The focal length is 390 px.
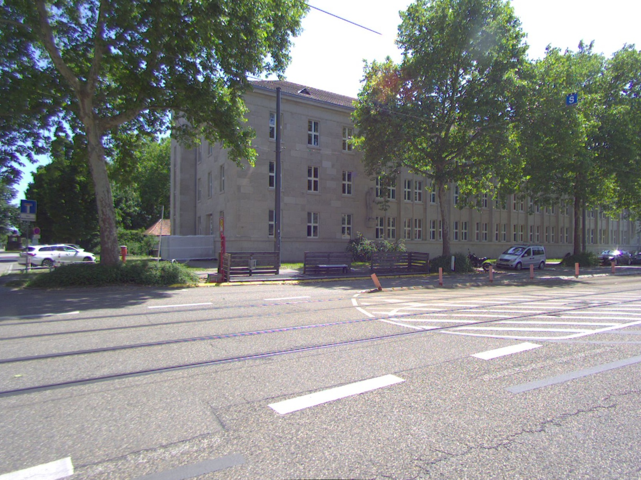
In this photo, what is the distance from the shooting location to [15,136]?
738 inches

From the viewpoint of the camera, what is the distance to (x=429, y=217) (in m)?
38.5

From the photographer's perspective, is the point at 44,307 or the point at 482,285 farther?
the point at 482,285

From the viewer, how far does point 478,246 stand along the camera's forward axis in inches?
1640

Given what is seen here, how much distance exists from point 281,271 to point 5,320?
41.4ft

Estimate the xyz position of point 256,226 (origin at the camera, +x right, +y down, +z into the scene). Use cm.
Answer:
(-465, -96, 2887)

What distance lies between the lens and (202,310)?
8704mm

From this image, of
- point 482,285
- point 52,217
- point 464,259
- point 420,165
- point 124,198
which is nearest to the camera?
point 482,285

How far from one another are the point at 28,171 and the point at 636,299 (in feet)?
197

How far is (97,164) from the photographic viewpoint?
15.6 metres

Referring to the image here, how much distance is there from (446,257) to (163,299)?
1877 cm

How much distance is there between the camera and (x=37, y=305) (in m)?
9.43

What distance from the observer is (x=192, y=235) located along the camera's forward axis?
31.7m

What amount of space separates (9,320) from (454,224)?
127ft

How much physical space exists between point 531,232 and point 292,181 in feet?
107

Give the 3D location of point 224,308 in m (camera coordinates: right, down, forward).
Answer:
(-2.13, 1.47, 8.86)

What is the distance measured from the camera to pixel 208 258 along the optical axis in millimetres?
29645

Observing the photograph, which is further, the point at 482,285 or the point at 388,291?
the point at 482,285

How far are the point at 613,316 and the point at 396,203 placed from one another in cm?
2851

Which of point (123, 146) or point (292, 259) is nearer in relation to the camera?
point (123, 146)

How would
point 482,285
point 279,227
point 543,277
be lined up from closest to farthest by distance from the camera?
point 482,285 < point 543,277 < point 279,227

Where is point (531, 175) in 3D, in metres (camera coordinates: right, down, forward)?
(16.51, -4.86, 30.59)

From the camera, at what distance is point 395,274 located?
20835mm
